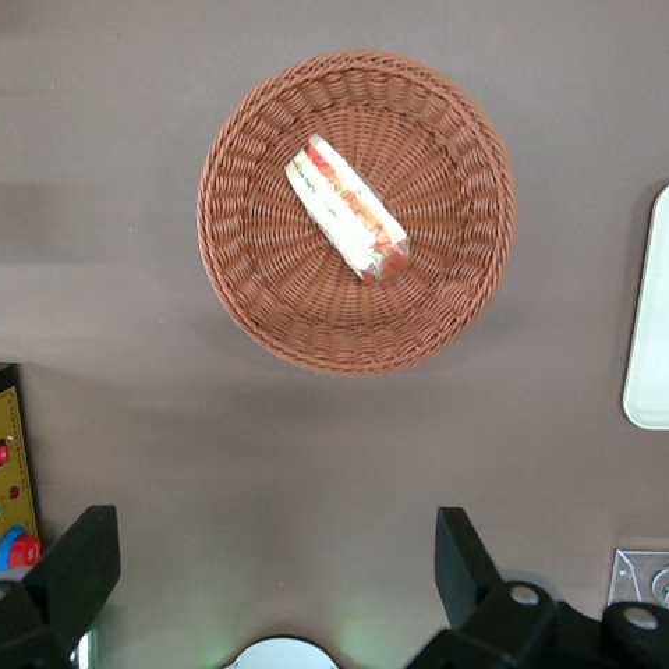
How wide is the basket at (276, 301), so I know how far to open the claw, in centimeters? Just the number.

29.0

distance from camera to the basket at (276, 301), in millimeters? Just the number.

560

